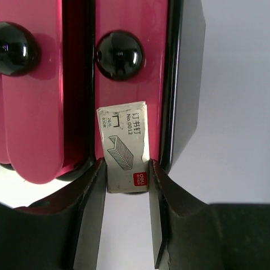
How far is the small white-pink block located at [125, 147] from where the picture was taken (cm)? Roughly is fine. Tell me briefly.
I'd say 14 cm.
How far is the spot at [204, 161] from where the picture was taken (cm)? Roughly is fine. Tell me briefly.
I'd say 38 cm.
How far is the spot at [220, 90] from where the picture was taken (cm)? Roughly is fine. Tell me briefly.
I'd say 35 cm.
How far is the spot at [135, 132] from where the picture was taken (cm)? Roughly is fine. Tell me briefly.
I'd say 13 cm.
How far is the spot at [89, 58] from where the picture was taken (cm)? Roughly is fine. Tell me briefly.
I'd say 16 cm.
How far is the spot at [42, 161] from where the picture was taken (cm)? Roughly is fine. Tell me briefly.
I'd say 16 cm.
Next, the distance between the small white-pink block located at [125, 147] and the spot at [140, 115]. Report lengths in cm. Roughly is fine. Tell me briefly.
roughly 2 cm
